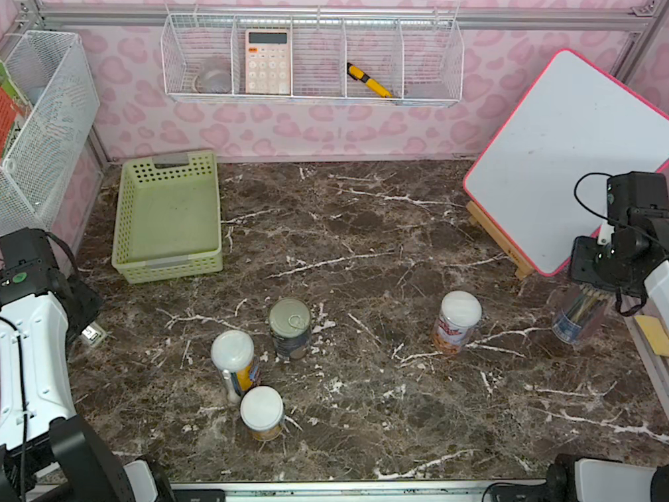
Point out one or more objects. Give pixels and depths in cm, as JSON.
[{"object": "short orange can white lid", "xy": [262, 406], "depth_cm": 78.7}]
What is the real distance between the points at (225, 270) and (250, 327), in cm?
14.1
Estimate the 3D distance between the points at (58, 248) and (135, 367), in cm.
31.8
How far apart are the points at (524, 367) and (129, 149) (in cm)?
101.5
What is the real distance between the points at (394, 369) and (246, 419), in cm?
28.1
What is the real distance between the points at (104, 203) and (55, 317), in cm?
66.4
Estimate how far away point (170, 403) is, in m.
0.864
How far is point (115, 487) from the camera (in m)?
0.429
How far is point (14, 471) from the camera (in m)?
0.421
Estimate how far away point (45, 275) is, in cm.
56.3
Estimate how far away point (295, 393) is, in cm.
87.3
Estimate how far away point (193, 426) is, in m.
0.837
